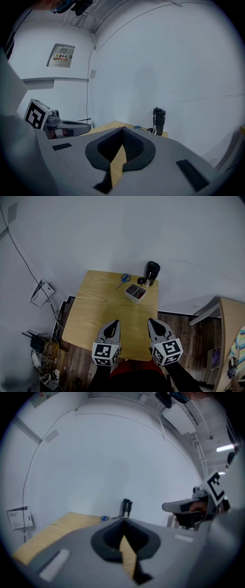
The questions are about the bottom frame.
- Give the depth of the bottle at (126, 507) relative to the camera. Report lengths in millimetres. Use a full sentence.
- The distance between the lens and the bottle at (126, 507) is 458 millimetres.
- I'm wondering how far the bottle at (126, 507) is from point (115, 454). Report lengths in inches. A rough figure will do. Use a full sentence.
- Between point (115, 454) and the bottle at (126, 507), the distance is 20 inches.
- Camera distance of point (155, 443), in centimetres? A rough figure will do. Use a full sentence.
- The camera sees point (155, 443) at a depth of 68 centimetres.
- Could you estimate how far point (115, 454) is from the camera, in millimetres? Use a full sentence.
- From where the picture was taken, point (115, 454) is about 521 millimetres away.
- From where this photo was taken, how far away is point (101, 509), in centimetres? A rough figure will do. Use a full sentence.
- The range from the camera to point (101, 509) is 49 centimetres.
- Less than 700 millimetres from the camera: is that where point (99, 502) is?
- yes
